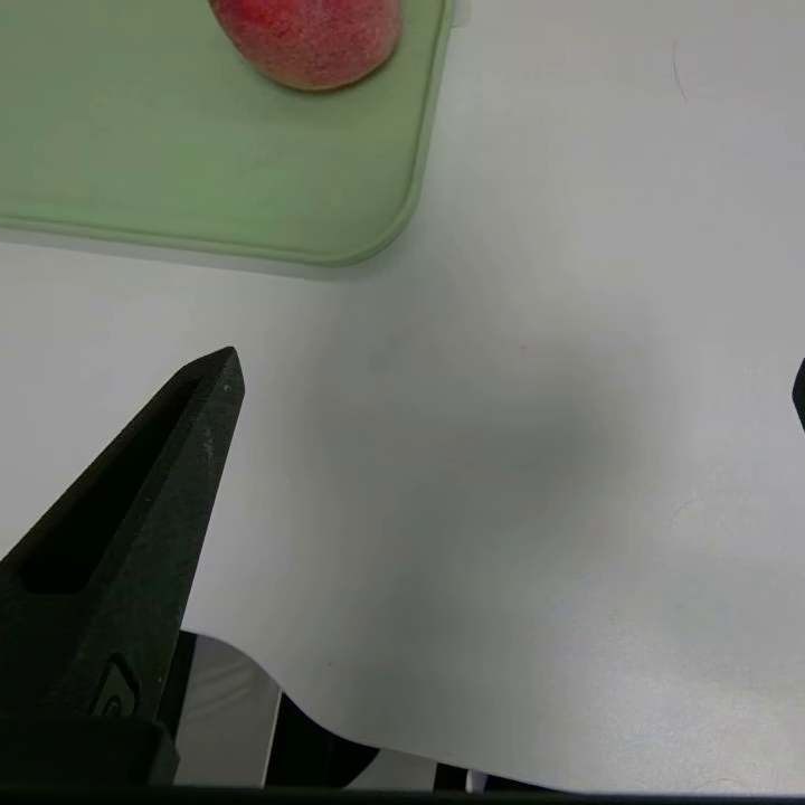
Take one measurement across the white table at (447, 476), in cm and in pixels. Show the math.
Real span ≈ 26.7 cm
Opposite edges: (447, 51), (447, 760)
Apparent span = 760 − 51 = 709 px
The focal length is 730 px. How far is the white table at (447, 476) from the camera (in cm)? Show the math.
Distance from the camera = focal length × real span ÷ apparent span = 730 × 26.7 ÷ 709 = 27.5 cm
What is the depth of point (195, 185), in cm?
29.4
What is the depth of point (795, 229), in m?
0.26
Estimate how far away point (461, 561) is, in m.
0.26
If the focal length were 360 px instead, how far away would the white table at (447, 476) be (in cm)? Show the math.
Distance from the camera = focal length × real span ÷ apparent span = 360 × 26.7 ÷ 709 = 13.6 cm
